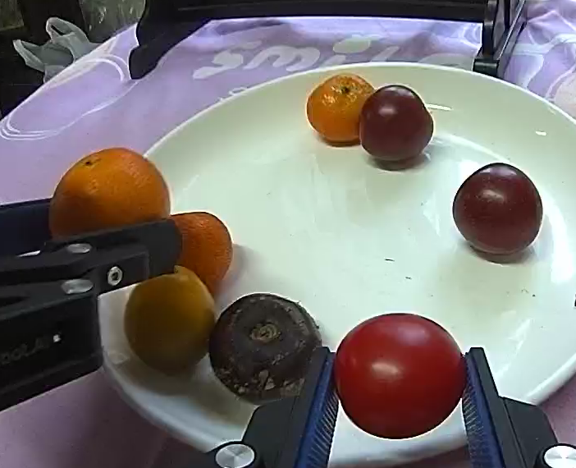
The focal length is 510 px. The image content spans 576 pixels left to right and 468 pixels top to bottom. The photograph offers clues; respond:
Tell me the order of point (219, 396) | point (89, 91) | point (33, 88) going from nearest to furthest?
1. point (219, 396)
2. point (89, 91)
3. point (33, 88)

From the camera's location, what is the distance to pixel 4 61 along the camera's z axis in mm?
1516

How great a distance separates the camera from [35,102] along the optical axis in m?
0.469

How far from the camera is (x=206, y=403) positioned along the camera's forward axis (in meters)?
0.179

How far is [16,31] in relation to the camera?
137.2cm

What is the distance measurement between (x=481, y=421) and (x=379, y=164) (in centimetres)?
20.4

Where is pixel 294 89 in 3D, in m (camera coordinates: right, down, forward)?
(0.002, -0.092, 0.315)

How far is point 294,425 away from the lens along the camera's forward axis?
0.304 feet

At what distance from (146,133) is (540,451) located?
0.350 metres

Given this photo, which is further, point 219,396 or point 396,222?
point 396,222

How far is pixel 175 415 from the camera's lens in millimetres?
162

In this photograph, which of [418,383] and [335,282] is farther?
[335,282]

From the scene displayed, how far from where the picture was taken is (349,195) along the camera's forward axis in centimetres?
26.5

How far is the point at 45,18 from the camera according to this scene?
4.364ft

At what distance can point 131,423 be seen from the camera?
20.2 centimetres

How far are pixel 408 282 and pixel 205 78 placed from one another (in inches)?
10.91

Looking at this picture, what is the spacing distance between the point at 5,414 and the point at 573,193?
0.304 m

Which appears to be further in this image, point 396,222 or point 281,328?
point 396,222

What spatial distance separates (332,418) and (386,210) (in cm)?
15.6

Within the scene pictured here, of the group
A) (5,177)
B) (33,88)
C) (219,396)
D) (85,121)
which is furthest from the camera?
(33,88)

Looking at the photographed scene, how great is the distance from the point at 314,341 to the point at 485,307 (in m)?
0.072

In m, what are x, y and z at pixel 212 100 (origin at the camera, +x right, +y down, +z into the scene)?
(-0.060, -0.100, 0.375)

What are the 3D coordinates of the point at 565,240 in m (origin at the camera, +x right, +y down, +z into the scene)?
(0.122, 0.003, 0.200)
